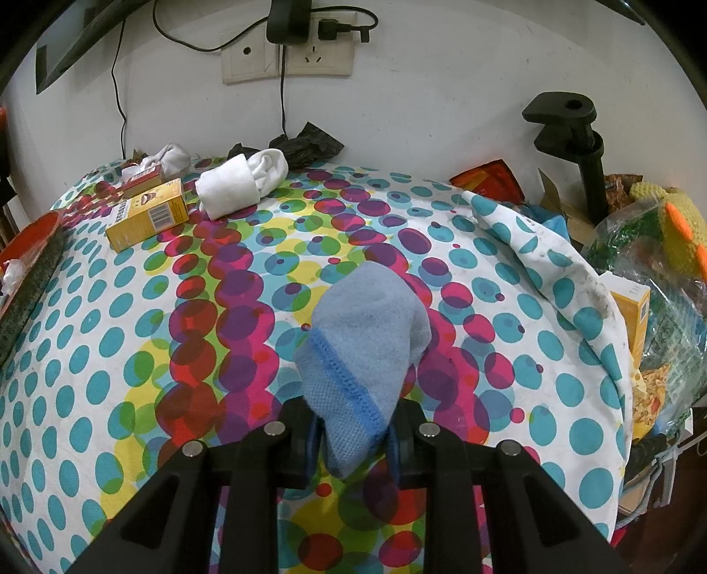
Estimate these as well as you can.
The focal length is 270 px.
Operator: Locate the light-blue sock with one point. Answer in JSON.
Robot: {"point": [363, 349]}
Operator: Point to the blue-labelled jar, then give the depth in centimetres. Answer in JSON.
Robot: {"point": null, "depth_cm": null}
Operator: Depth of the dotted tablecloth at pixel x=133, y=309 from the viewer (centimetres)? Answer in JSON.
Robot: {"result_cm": 15.1}
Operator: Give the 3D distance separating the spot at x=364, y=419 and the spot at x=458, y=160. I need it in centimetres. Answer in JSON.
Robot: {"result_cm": 30.7}
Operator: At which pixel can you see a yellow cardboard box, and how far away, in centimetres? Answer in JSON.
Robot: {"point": [148, 214], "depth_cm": 19.0}
